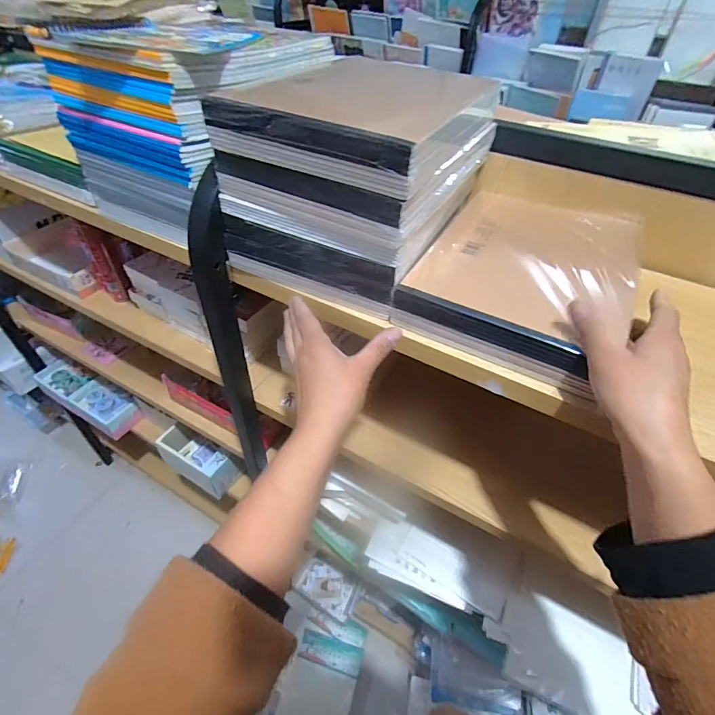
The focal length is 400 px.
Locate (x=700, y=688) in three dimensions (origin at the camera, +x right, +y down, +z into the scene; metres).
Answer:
(0.217, 0.209, 0.253)

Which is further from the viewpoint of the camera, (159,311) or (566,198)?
(159,311)

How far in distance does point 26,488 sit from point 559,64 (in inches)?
93.01

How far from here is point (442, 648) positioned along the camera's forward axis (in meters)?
0.96

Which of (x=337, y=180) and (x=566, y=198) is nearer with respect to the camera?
(x=337, y=180)

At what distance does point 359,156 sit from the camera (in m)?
0.32

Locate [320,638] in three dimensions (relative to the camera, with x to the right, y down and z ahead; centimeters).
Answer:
(-10.5, 79.9, 114.2)

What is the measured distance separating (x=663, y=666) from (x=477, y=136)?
498 millimetres

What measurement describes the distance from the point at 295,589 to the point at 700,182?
124.5 centimetres

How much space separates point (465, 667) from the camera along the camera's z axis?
0.91 meters

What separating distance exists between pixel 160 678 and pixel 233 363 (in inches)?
14.71

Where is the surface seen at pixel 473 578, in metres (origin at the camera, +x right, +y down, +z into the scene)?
(0.195, 0.369, 0.671)

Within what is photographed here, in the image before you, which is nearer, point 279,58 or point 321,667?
point 279,58

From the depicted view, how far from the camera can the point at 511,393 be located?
0.38 metres

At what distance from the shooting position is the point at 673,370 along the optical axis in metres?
0.29

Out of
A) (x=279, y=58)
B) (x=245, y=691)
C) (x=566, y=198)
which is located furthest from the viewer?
(x=566, y=198)

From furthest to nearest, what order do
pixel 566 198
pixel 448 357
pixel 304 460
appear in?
pixel 566 198, pixel 448 357, pixel 304 460

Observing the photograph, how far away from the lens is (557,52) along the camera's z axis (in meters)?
1.35

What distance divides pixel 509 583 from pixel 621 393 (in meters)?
0.50

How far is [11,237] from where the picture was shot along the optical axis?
82.5 centimetres

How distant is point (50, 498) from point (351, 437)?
53.59 inches

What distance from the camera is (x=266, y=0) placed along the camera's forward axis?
184.6 cm

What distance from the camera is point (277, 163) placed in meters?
0.37
